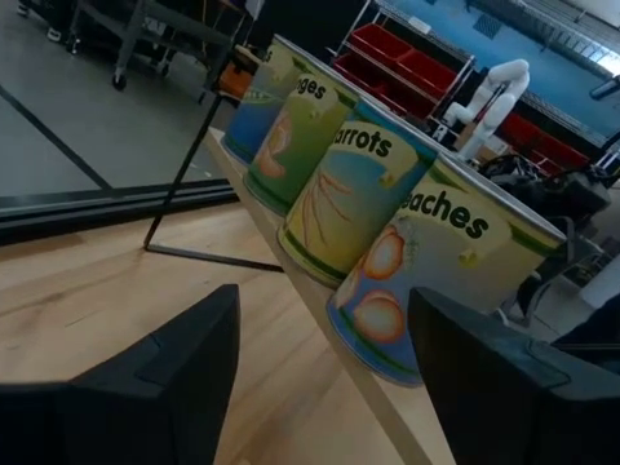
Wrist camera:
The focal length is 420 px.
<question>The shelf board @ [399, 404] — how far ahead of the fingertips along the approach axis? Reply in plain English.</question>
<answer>The shelf board @ [399, 404] lies ahead of the gripper tips, along the gripper axis, by 5.9 cm.</answer>
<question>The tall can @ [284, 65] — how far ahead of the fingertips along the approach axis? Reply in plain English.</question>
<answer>The tall can @ [284, 65] lies ahead of the gripper tips, along the gripper axis, by 25.4 cm.</answer>
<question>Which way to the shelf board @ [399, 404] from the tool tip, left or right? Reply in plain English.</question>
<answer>From the hand's current position, the shelf board @ [399, 404] is to the right.</answer>
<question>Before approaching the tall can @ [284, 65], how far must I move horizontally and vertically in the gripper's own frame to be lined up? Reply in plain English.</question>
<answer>The in-plane displacement from the gripper axis to the tall can @ [284, 65] amounts to 1.9 cm to the left and 7.0 cm up.</answer>
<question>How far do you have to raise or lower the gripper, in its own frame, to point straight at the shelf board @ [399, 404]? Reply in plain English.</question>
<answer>The up/down move of the end effector in its own frame that lines it up with the shelf board @ [399, 404] is 8.4 cm down.</answer>
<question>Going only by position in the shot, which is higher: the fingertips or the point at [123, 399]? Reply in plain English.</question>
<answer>The fingertips are higher in the shot.</answer>
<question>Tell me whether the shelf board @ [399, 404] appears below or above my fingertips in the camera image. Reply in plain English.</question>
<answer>The shelf board @ [399, 404] appears below the fingertips in the camera image.</answer>
